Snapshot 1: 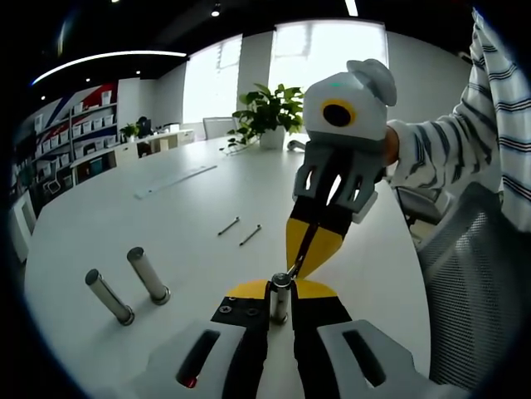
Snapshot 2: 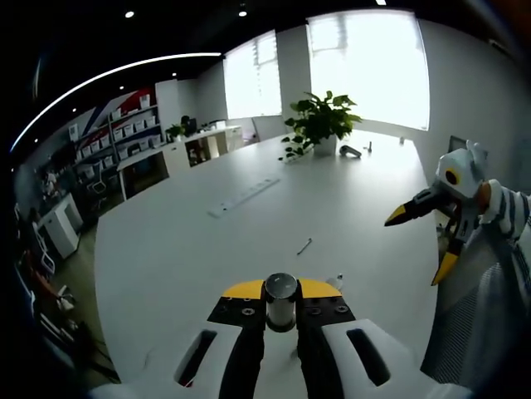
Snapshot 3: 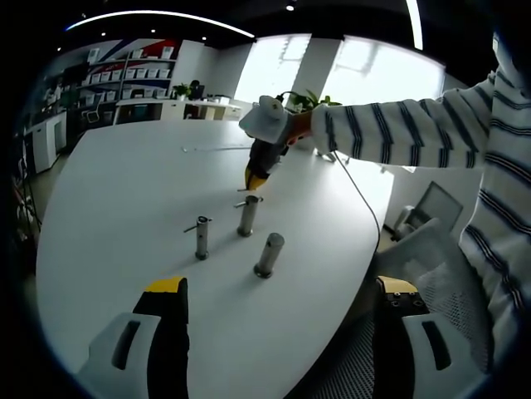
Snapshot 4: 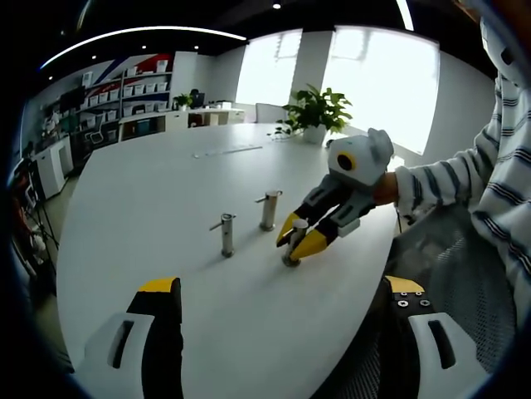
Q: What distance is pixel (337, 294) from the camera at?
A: The camera is 19.8 cm from pixel (337, 294).
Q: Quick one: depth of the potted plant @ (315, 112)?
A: About 87.8 cm from the camera.
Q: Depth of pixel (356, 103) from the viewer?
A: Roughly 215.4 cm.
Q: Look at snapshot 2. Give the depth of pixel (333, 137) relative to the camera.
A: Estimated at 86.7 cm.
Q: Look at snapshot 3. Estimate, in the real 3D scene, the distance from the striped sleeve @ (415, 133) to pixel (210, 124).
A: It's about 103.7 cm.
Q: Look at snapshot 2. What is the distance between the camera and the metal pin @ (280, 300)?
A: That's 9.0 cm.
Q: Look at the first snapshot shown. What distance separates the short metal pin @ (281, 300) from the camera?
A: Around 11.7 cm.
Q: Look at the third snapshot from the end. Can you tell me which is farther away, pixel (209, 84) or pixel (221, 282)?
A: Pixel (209, 84) is further away.
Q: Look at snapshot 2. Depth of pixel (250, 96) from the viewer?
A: 326.0 cm, roughly.
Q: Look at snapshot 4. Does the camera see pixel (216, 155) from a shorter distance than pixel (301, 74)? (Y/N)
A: Y
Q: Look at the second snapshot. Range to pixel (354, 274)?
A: Approximately 28.6 cm.
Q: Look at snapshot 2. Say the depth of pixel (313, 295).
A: 8.8 cm.
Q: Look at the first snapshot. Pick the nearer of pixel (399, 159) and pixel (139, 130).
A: That's pixel (399, 159).
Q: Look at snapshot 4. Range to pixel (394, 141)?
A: Looks like 198.7 cm.
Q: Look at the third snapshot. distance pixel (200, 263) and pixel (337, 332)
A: 20.5 cm
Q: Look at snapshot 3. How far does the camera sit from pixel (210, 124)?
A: The depth is 93.5 cm.
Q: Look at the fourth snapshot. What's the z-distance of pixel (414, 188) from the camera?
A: Roughly 21.8 cm from the viewpoint.
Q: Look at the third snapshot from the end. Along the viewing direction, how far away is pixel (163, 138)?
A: Looks like 396.0 cm.
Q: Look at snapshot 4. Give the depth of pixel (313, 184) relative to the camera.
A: Close to 47.1 cm.
